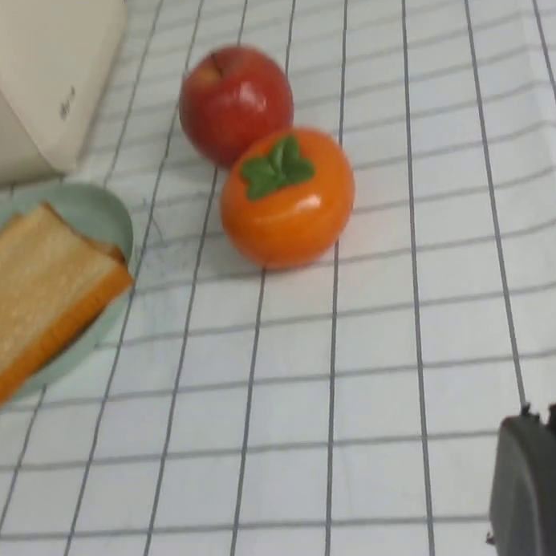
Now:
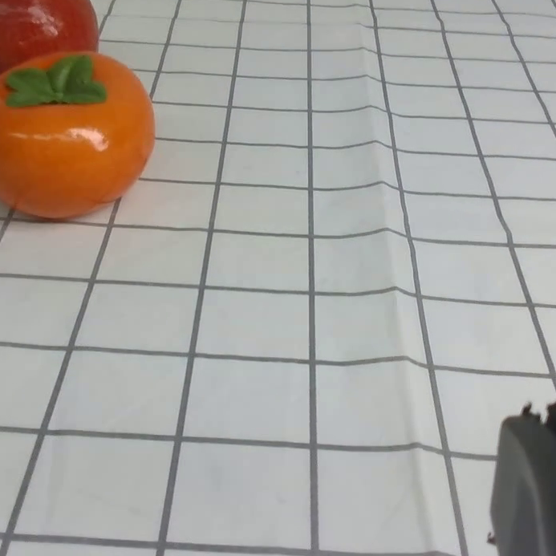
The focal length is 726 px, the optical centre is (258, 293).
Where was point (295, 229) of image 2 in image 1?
[483, 232]
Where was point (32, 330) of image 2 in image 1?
[303, 365]
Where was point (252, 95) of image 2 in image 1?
[425, 99]
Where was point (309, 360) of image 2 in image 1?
[512, 356]
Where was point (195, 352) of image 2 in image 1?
[422, 363]
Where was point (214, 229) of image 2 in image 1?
[416, 247]
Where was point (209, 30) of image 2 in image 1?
[377, 35]
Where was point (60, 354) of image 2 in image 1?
[327, 382]
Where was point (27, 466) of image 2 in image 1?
[327, 468]
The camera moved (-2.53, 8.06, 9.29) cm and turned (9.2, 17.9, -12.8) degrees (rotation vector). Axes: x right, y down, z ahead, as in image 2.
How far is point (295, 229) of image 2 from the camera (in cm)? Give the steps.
Same point in image 1: (483, 232)
Lens distortion: small
With the camera's turn undone = (483, 232) rotated by (-9.2, -17.9, 12.8) degrees = (246, 373)
Disparity in y = 373 − 229 = 144 px
Pixels from centre = 373 − 293 = 80 px
Depth = (focal length × move down − pixels from centre × move ahead) ÷ disparity = (726 × 8.06 − 80 × 9.29) ÷ 144 = (5851.56 − 743.2) ÷ 144 = 5108.36 ÷ 144 = 35.5 cm
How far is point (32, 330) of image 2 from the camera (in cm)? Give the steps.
Same point in image 1: (303, 365)
Lens distortion: small
With the camera's turn undone = (303, 365) rotated by (-9.2, -17.9, 12.8) degrees = (39, 473)
Disparity in y = 473 − 330 = 143 px
Pixels from centre = 473 − 293 = 180 px
Depth = (focal length × move down − pixels from centre × move ahead) ÷ disparity = (726 × 8.06 − 180 × 9.29) ÷ 143 = (5851.56 − 1672.2) ÷ 143 = 4179.36 ÷ 143 = 29.2 cm
